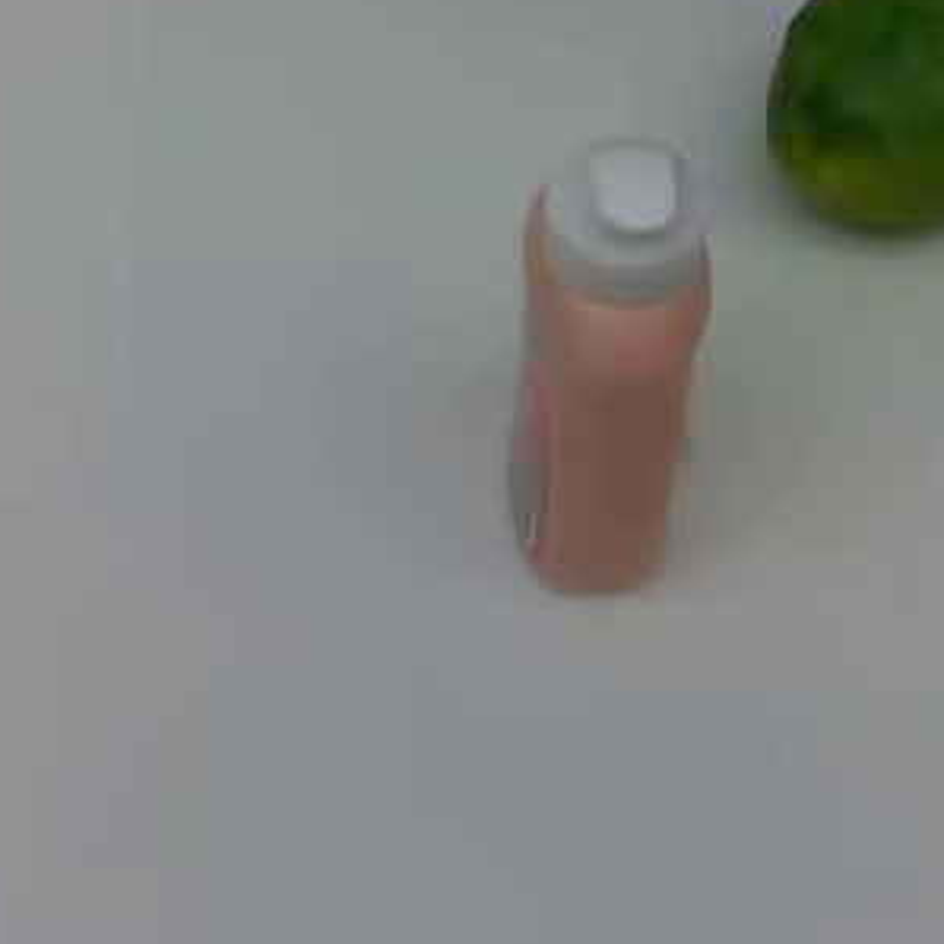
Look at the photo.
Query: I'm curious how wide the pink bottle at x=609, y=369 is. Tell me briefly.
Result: Just about 32 millimetres.
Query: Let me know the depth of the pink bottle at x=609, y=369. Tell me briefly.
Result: It's 330 millimetres away.
